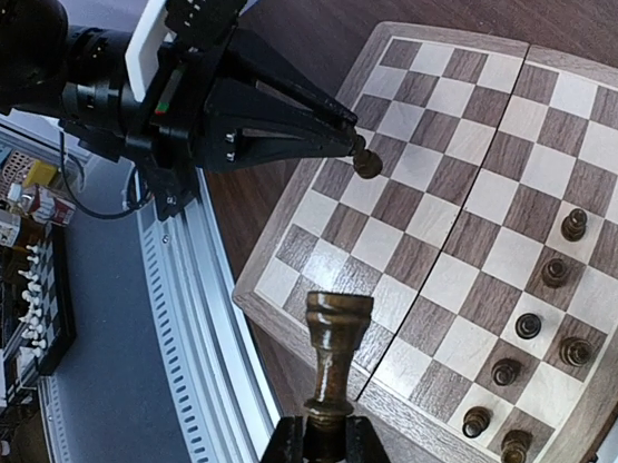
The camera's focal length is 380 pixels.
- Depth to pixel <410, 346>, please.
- 22.3 centimetres
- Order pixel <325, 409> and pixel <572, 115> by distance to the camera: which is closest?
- Pixel <325, 409>
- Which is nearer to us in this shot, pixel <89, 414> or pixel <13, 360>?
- Pixel <89, 414>
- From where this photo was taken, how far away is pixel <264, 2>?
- 46.9 centimetres
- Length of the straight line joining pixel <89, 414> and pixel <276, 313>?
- 38.9 centimetres
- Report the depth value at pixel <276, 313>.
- 28.5 centimetres
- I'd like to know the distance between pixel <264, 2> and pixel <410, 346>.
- 48.5 centimetres
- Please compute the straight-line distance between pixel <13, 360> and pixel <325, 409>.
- 90.0 centimetres
